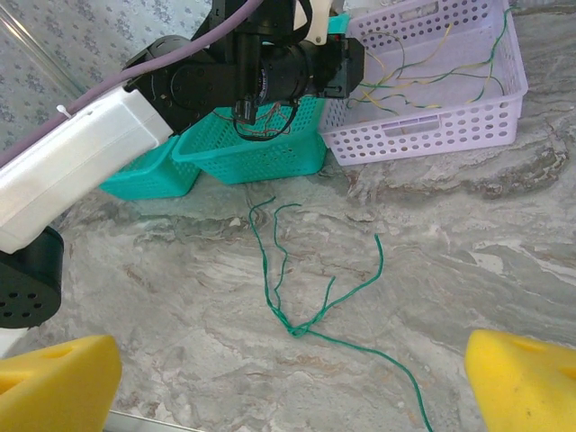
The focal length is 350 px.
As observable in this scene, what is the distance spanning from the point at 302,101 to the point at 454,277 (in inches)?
18.64

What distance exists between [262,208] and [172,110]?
0.956 ft

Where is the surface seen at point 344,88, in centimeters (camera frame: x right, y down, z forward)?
(6.1, -14.1, 38.7)

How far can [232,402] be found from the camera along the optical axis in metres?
0.387

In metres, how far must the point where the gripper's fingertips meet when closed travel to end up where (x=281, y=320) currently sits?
0.335

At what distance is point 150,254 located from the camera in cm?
61.3

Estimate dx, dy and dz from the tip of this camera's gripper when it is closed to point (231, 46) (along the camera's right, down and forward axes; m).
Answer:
(-0.049, -0.177, 0.197)

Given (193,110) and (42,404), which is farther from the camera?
(193,110)

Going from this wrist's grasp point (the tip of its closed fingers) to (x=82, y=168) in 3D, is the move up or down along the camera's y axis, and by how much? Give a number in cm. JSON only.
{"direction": "up", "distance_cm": 7.4}

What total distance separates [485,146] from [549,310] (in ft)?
0.729

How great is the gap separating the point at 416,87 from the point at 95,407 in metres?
0.625

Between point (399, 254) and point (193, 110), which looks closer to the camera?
point (193, 110)

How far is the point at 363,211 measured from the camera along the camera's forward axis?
0.478 meters

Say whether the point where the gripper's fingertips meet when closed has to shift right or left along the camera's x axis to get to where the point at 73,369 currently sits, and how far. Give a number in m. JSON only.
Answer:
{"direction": "left", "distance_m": 0.048}

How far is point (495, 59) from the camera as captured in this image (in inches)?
21.62

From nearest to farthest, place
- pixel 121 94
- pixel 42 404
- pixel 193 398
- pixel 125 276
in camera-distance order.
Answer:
pixel 42 404, pixel 121 94, pixel 193 398, pixel 125 276

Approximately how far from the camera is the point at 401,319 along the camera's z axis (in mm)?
367

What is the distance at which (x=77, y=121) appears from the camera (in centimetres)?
27.0

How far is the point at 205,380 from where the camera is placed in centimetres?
41.7

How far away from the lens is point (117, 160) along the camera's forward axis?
0.290 m

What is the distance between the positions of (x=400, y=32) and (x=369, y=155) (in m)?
0.313

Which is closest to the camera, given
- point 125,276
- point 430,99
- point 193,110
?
point 193,110

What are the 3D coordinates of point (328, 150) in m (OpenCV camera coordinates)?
(0.066, -0.109, 0.584)

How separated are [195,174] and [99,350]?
0.624m

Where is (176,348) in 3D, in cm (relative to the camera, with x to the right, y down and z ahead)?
(-14.9, 17.6, 46.4)

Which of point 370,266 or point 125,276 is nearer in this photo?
point 370,266

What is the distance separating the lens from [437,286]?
37.2 centimetres
